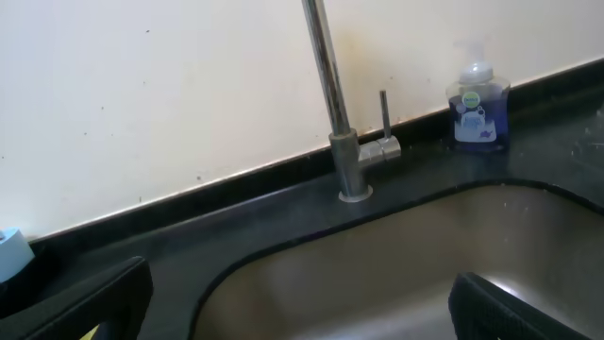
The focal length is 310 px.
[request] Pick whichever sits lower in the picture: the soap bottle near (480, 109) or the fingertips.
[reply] The fingertips
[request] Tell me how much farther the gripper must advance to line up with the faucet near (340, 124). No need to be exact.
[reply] 12 inches
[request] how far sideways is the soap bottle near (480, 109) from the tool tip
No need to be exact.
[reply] Right 9 inches
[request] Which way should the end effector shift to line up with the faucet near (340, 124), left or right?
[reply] Right
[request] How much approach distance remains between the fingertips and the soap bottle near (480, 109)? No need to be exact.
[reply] 13 inches
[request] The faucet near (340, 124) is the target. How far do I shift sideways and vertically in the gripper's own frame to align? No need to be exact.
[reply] Right 2 inches and down 2 inches
